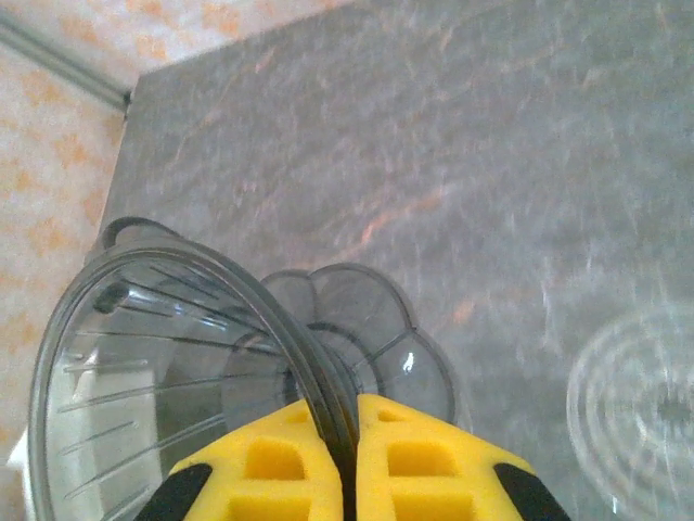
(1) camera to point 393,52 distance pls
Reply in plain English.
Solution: Point 393,52 appears at a camera distance of 0.428 m.
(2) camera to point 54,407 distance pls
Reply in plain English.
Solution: Point 54,407 appears at a camera distance of 0.123 m.
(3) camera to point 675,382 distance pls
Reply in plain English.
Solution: Point 675,382 appears at a camera distance of 0.255 m.
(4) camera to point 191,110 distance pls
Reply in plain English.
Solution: Point 191,110 appears at a camera distance of 0.578 m.
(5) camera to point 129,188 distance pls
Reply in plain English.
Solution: Point 129,188 appears at a camera distance of 0.606 m.
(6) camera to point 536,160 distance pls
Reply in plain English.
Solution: Point 536,160 appears at a camera distance of 0.331 m.
